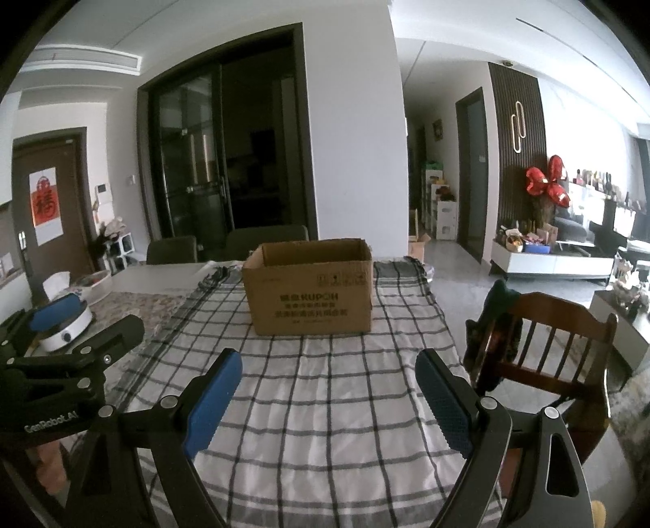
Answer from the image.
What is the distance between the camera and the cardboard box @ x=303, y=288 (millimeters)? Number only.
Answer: 432
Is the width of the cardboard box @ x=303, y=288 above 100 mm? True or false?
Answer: True.
